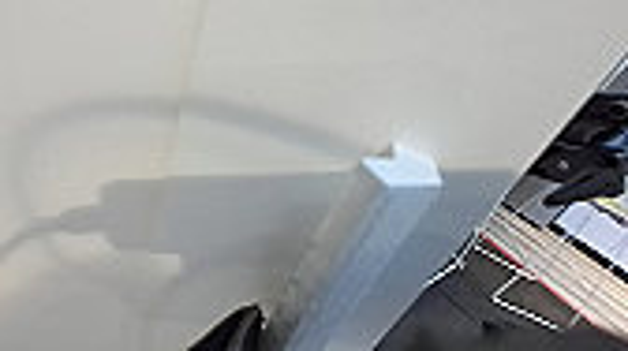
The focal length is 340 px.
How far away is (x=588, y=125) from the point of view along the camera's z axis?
1.022 feet

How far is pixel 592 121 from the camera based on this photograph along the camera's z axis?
311mm

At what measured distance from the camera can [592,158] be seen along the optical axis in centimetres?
29.9

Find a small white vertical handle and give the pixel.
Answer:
(364, 248)

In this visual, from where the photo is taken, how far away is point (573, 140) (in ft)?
1.039
